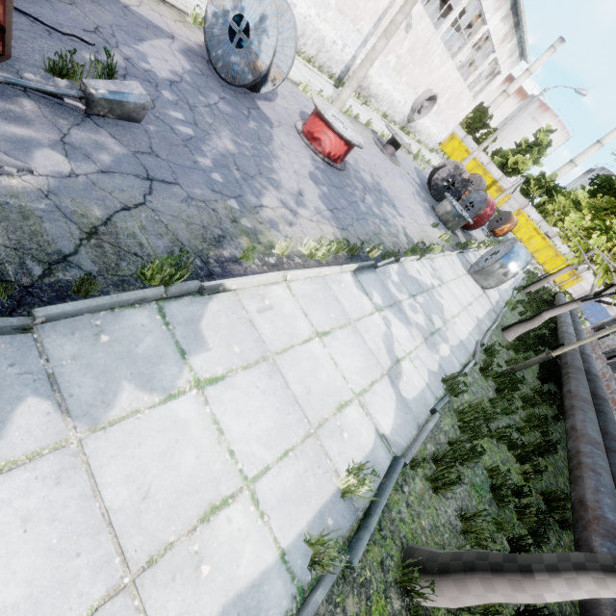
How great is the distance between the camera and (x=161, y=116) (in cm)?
512

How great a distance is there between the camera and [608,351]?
1750cm

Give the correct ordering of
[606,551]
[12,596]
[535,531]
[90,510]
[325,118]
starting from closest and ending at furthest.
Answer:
1. [12,596]
2. [90,510]
3. [606,551]
4. [535,531]
5. [325,118]

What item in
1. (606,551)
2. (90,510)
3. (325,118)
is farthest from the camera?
(325,118)

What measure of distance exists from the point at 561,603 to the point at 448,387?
3.40 metres

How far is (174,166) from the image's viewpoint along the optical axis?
15.1 feet

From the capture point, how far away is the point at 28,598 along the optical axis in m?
1.72

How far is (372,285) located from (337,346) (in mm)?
2303

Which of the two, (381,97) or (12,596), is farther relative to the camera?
(381,97)

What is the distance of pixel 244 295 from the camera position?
4051 millimetres

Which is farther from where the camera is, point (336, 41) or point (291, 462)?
point (336, 41)

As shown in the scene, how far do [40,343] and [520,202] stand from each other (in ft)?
187

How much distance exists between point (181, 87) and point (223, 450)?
683cm

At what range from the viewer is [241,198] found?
5.27m

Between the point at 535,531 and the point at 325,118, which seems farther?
the point at 325,118

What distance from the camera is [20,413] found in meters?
2.11

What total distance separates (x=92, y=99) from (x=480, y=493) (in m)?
7.92

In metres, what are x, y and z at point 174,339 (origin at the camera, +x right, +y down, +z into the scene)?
(-1.34, 0.32, 3.11)

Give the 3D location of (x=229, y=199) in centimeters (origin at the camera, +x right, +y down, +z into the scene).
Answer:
(-128, -177, 504)

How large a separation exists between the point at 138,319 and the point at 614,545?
6370 mm

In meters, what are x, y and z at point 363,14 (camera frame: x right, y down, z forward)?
(2.81, -14.86, 15.62)

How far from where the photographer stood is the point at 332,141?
8.95 meters

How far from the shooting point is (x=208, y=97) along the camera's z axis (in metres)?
6.63
